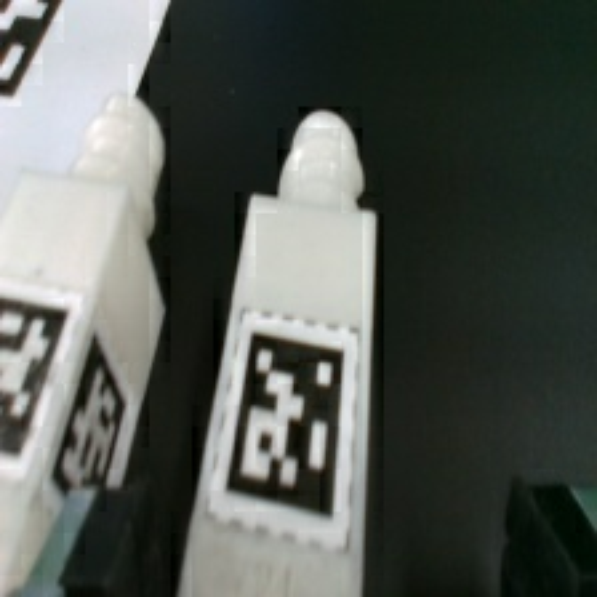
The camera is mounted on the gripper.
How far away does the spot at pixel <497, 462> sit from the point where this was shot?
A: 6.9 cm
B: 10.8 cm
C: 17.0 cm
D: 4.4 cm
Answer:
B
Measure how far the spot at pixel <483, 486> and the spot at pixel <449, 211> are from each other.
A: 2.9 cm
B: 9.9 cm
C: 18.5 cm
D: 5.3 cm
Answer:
D
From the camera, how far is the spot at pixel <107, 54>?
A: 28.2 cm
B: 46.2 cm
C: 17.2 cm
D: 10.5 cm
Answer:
C
